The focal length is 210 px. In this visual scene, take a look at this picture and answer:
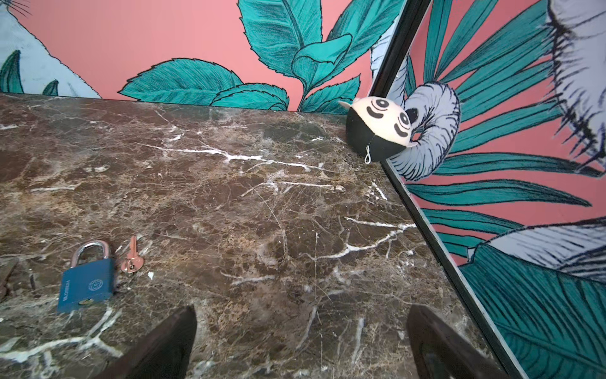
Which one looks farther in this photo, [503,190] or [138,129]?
[138,129]

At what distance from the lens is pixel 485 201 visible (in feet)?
1.005

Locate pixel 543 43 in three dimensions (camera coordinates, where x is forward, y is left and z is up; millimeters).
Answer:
(246, -280, 166)

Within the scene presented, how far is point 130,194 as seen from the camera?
27.8 centimetres

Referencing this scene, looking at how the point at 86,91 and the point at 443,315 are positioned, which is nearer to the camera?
the point at 443,315

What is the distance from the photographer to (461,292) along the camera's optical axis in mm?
312

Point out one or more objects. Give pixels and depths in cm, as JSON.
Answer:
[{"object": "pink key", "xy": [132, 259], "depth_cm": 22.8}, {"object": "table", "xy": [295, 196], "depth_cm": 32.6}, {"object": "blue lock", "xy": [87, 285], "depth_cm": 19.6}]

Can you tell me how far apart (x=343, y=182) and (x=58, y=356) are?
0.364m

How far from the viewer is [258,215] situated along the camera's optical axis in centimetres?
29.4

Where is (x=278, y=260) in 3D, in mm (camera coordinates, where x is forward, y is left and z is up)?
(259, 27, -73)

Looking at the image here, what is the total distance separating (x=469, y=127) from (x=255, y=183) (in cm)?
33.9

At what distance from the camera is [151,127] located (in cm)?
36.2

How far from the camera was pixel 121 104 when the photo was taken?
0.384m

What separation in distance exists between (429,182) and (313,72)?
320mm

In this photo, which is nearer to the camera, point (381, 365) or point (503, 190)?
point (381, 365)

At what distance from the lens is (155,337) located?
7.3 centimetres

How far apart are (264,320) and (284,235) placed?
3.78 inches

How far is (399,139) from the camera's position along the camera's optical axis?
358 mm
